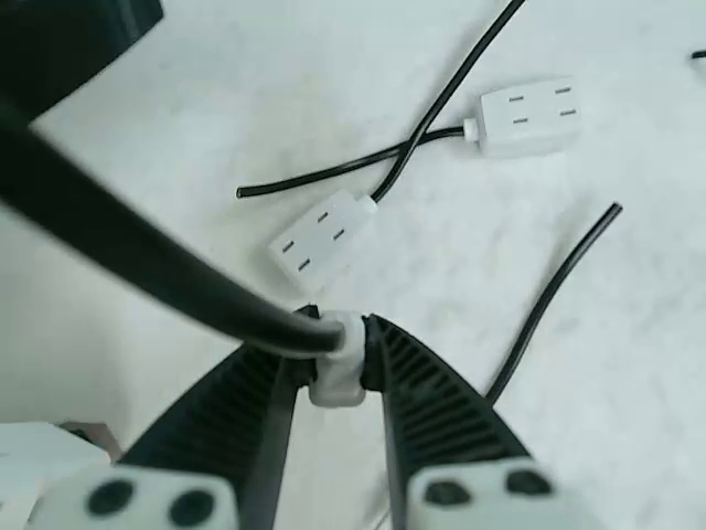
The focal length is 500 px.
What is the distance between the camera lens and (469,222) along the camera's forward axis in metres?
0.249

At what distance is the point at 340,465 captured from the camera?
0.223 meters

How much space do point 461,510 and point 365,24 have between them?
0.277 metres

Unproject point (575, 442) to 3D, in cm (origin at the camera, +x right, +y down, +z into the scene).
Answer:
(9.2, 7.6, 21.6)

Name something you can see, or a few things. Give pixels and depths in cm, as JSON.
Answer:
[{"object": "white outlet socket", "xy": [320, 233], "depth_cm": 25.5}, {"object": "white two-prong plug", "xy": [337, 377], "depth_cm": 12.5}]

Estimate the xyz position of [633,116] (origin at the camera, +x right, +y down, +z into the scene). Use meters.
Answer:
(0.138, -0.076, 0.255)

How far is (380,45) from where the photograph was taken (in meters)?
0.282

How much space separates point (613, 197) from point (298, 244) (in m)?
0.158

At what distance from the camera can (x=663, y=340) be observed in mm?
224

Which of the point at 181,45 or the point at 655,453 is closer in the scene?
the point at 655,453

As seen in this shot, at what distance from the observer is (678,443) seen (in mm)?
212

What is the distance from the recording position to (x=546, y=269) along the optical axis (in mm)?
238

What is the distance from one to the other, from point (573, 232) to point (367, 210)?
10.1 cm

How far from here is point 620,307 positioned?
230mm

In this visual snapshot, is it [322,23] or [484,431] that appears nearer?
[484,431]

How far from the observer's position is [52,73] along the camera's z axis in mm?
159

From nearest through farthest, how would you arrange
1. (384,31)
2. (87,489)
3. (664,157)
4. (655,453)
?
(87,489)
(655,453)
(664,157)
(384,31)

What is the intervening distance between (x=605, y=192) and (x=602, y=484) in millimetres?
134
